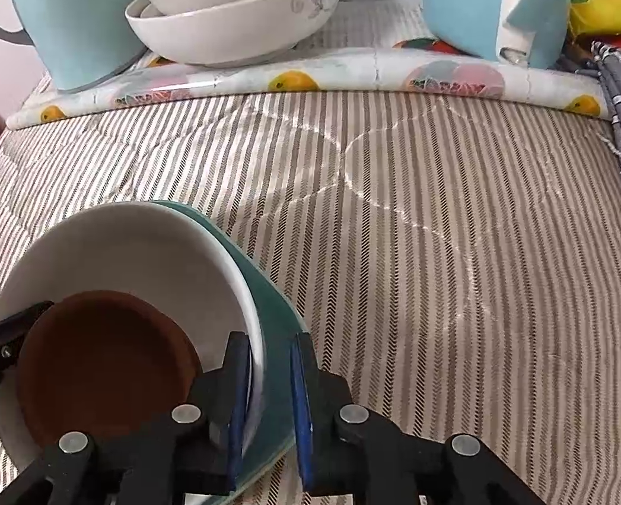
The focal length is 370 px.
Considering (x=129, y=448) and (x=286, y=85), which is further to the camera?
(x=286, y=85)

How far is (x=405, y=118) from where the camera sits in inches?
9.62

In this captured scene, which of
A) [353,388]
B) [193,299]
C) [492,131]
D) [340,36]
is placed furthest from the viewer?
[340,36]

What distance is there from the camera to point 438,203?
20.9cm

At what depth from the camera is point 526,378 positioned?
15.7 centimetres

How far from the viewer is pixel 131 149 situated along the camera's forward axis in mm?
258

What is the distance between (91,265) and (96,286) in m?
0.011

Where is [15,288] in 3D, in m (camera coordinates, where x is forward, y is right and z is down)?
(0.116, -0.124, 0.016)

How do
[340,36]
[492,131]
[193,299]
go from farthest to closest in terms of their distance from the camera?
[340,36], [492,131], [193,299]

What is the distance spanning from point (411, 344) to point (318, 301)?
52 millimetres

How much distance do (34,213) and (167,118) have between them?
140 millimetres

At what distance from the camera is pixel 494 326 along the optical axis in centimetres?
17.2

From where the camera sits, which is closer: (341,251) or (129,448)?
(129,448)

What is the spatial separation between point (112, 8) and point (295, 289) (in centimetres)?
33.3

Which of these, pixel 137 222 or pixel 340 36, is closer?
pixel 137 222

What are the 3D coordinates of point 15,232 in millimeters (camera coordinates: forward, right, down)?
(233, -247, -17)

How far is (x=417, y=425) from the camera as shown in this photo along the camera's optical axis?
15.4 centimetres

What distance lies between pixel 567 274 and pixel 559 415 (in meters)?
0.082

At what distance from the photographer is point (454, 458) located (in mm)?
65

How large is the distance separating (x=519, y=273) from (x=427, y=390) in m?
0.085

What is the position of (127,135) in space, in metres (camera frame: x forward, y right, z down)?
(0.266, -0.151, -0.099)

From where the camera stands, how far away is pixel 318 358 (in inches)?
6.81

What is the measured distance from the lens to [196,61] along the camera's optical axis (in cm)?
25.3
